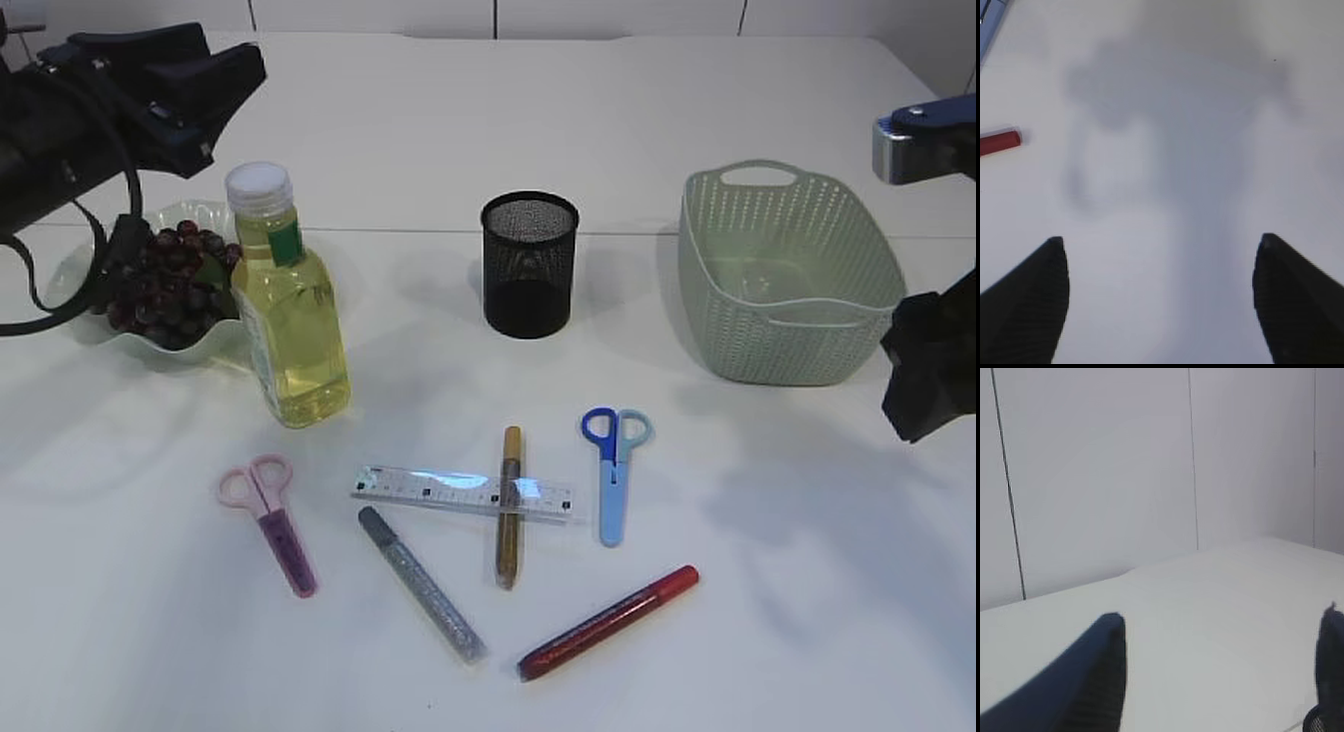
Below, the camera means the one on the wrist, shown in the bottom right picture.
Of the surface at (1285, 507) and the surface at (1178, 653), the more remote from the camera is the surface at (1285, 507).
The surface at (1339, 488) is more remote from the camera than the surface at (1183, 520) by 23 centimeters.
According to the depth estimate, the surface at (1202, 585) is 91 centimeters from the camera.
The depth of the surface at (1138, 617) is 79 centimeters.
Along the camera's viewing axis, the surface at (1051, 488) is 88 centimeters out.
